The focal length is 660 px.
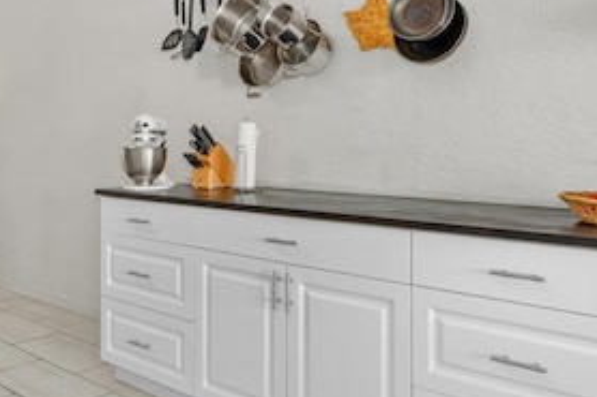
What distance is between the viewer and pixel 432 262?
2.09 m

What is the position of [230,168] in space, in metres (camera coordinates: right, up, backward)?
(-0.33, 0.15, -3.15)

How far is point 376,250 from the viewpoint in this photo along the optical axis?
2.19 meters

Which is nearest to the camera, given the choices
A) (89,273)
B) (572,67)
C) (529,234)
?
(529,234)

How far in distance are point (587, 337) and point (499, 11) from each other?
1.20m

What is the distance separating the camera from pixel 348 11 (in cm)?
284

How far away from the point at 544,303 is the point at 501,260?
149 millimetres

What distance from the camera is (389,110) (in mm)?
2756

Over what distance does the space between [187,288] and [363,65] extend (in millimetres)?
1186

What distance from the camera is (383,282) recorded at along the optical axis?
2.19m

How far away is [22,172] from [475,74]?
339 centimetres

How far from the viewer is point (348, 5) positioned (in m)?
2.84

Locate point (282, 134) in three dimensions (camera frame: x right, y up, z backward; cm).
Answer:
(-9, 31, -310)

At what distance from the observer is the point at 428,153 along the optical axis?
267cm

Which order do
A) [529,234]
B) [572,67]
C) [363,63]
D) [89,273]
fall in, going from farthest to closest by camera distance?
[89,273] > [363,63] > [572,67] > [529,234]

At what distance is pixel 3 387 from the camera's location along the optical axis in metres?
3.01

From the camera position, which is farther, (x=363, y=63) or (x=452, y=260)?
(x=363, y=63)

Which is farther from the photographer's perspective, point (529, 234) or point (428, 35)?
point (428, 35)

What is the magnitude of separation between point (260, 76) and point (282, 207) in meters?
0.96

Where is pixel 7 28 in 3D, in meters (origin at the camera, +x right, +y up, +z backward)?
(-2.20, 1.28, -4.65)

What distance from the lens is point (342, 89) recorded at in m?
2.88

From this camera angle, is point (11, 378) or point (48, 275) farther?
point (48, 275)

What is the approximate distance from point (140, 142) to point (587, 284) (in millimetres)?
2073
